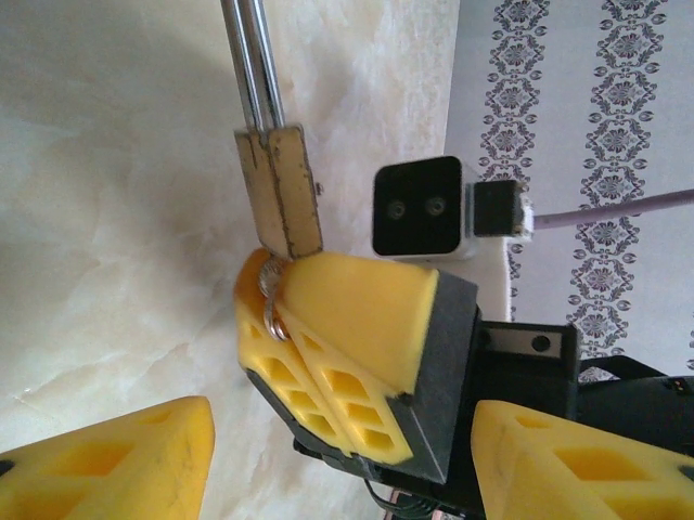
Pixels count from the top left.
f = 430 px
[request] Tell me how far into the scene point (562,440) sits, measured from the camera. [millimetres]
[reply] approx. 72 millimetres
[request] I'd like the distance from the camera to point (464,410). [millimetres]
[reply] approx. 126 millimetres
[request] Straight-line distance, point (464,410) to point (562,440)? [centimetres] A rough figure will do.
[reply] approx. 6 centimetres
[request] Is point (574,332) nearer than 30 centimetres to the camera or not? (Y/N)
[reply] Y
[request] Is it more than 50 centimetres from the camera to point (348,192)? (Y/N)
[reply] N
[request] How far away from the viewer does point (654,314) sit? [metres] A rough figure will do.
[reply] approx. 0.52 metres
